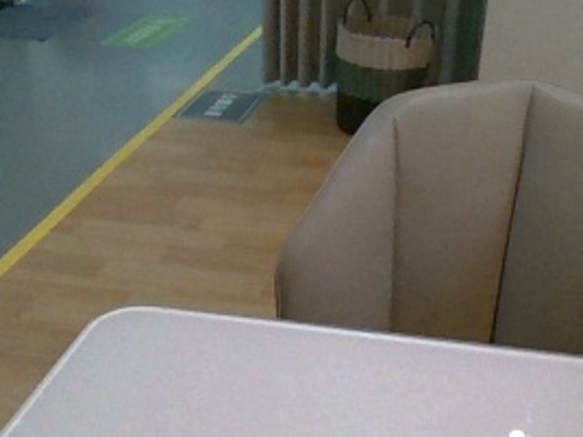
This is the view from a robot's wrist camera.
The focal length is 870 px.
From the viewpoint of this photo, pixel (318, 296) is eighty-seven centimetres away.
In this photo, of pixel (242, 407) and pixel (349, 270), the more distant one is pixel (349, 270).
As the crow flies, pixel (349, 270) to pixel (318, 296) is four centimetres.
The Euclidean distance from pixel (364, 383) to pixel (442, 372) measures eight centimetres.
